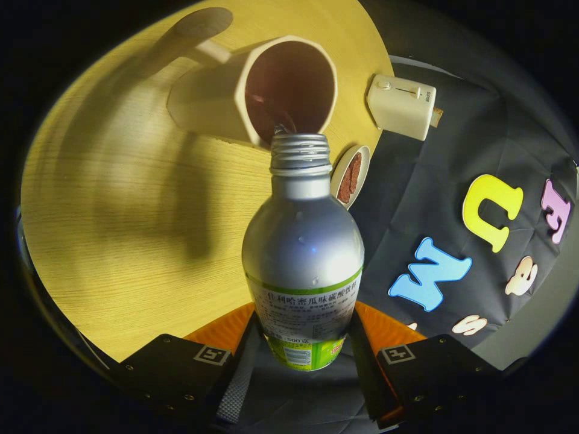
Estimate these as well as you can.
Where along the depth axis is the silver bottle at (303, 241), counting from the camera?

Roughly 7.9 cm.

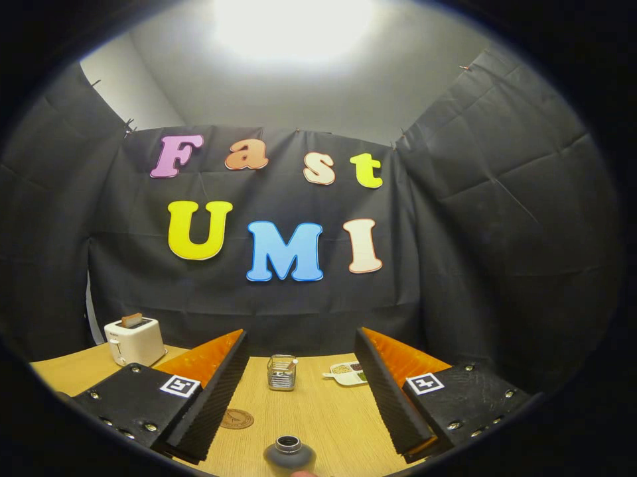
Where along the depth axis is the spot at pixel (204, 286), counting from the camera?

Roughly 81.1 cm.

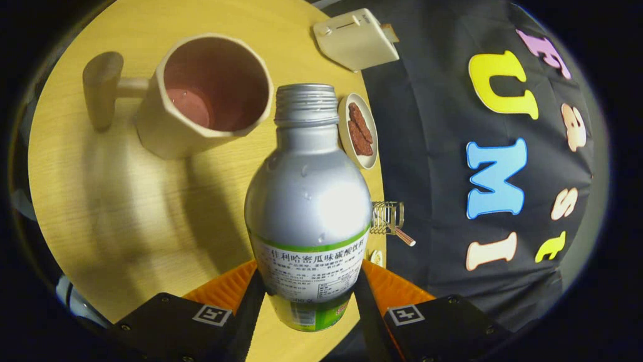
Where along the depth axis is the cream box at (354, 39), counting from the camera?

Roughly 38.6 cm.

